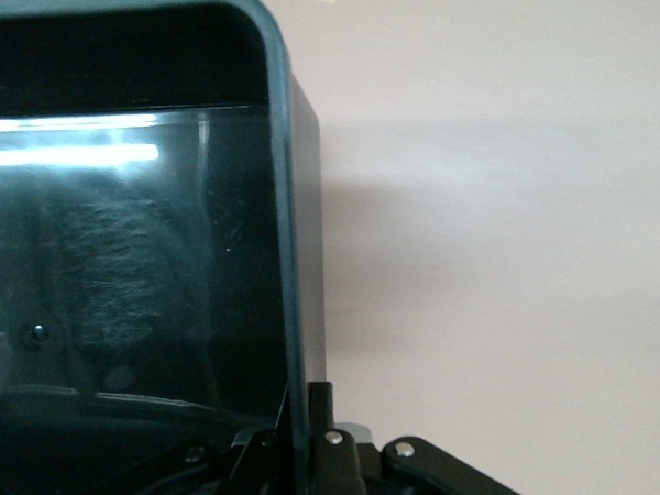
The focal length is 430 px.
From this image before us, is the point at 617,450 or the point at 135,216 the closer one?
the point at 135,216

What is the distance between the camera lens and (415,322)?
281 millimetres

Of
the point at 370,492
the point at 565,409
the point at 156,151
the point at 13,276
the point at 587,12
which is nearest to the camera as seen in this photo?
the point at 370,492

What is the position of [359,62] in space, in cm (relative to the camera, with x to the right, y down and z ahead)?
(1.8, -11.4, 26.2)

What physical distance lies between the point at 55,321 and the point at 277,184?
0.595ft

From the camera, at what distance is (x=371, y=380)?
11.33 inches

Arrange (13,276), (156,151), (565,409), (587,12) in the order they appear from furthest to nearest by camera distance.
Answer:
(565,409) → (587,12) → (13,276) → (156,151)

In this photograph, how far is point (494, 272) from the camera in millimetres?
273

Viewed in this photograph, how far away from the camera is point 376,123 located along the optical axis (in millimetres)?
266

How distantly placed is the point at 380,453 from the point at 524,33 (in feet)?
0.835

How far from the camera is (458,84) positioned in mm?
260

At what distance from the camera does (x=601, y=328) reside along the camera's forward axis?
272 millimetres

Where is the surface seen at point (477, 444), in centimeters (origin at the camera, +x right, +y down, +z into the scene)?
(10.2, 13.6, 28.8)

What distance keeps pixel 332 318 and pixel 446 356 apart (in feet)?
0.262

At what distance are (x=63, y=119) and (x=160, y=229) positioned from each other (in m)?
0.065

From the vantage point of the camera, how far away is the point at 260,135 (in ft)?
0.605

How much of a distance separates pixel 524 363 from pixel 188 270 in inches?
8.70

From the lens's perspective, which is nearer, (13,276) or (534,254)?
(13,276)

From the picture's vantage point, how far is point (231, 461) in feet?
0.377

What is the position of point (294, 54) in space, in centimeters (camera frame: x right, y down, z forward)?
(-2.2, -12.0, 26.5)

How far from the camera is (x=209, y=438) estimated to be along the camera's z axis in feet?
0.712

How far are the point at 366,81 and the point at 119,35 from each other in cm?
18.5
